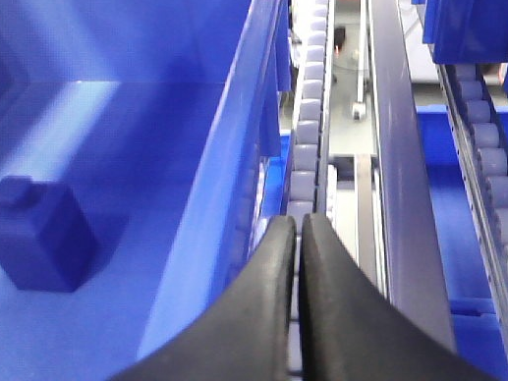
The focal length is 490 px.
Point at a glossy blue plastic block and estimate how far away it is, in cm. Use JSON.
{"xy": [40, 239], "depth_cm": 31.5}
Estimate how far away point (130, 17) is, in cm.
49.9
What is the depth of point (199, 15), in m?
0.491
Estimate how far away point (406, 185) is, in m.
0.390
